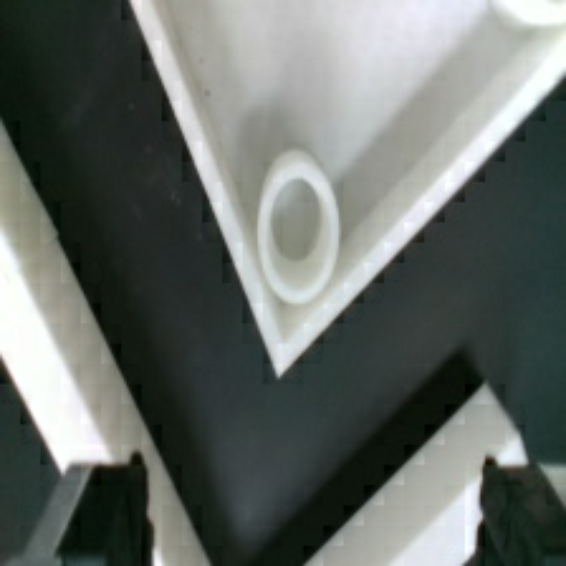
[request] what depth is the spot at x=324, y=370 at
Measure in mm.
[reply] 197 mm.
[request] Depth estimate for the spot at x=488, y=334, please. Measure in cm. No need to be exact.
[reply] 20 cm.
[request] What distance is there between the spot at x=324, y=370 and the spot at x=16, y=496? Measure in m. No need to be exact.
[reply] 0.16 m.
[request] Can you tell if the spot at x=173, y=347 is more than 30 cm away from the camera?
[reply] No.
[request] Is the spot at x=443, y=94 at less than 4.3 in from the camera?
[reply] No.
